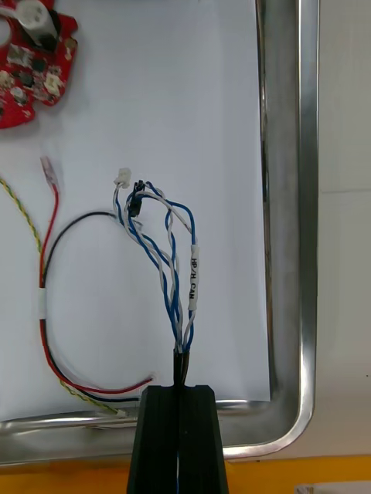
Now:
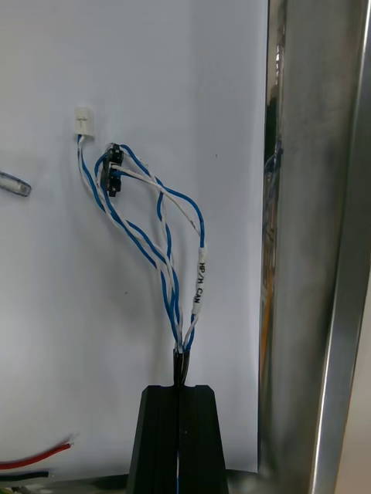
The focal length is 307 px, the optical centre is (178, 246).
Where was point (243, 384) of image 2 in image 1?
[257, 338]
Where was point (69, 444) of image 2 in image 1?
[152, 378]
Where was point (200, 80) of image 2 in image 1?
[224, 169]
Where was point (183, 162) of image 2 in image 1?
[217, 209]
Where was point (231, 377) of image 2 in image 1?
[249, 333]
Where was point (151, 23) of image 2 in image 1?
[199, 145]
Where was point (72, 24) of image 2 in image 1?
[162, 148]
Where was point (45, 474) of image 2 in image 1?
[136, 399]
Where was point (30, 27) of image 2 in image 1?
[143, 151]
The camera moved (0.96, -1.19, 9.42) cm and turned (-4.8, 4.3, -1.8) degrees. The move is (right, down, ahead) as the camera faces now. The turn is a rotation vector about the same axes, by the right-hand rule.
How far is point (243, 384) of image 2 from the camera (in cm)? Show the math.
In image 1: (257, 338)
Lens distortion: small
Corrected for the turn = (257, 338) rotated by (4.8, -4.3, 1.8) degrees = (229, 311)
Shift in y = 311 - 384 = -73 px
Pixels from centre = 311 - 246 = 65 px
Depth = (focal length * move down - pixels from centre * move ahead) / shift = (307 * (-1.19) - 65 * 9.42) / (-73) = (-365.33 - 612.3) / (-73) = -977.63 / (-73) = 13.4 cm
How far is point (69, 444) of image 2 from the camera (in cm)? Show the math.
In image 1: (152, 378)
Lens distortion: too large to triangulate
Depth: about 13.8 cm
